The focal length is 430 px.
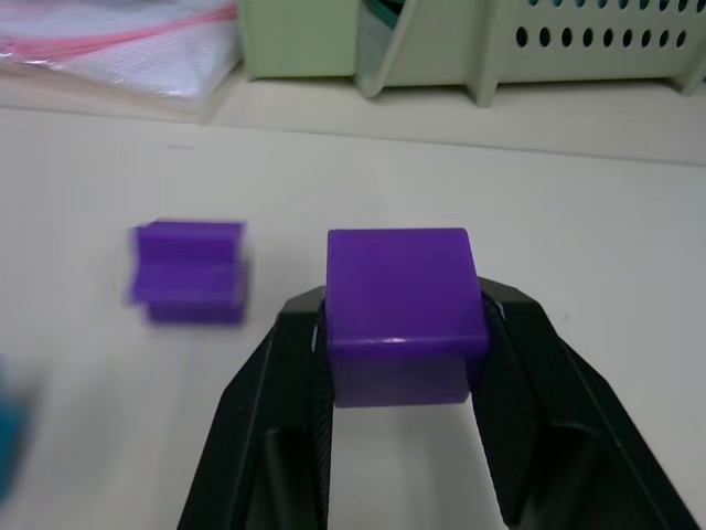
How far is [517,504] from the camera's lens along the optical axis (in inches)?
2.56

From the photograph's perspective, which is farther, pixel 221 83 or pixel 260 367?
pixel 221 83

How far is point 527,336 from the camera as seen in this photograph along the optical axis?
67 millimetres

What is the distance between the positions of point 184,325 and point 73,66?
0.710ft

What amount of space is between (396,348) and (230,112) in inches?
9.37

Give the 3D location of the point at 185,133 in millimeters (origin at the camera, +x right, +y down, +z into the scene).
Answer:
(-96, -74, 247)

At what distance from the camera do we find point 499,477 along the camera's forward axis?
2.77 inches

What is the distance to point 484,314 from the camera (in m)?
0.08

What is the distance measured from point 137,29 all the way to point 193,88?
0.06 meters

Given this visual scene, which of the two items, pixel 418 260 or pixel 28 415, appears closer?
pixel 418 260

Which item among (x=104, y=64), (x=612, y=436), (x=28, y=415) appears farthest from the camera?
(x=104, y=64)

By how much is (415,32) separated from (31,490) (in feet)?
0.90

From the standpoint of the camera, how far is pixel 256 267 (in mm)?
166

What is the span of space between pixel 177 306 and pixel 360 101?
0.21m

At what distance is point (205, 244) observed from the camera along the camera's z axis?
0.14m

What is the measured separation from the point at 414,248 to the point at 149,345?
0.328 ft

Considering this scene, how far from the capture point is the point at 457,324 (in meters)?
0.08

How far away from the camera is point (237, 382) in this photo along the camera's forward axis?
0.213 feet

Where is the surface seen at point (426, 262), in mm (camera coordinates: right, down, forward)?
(14, 0, 83)

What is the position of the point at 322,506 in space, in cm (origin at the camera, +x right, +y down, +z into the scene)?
(-0.5, 3.7, 6.6)

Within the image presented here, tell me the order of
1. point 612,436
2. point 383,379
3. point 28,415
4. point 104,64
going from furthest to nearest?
point 104,64 > point 28,415 > point 383,379 > point 612,436

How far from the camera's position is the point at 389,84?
0.926 ft

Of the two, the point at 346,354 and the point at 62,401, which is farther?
the point at 62,401
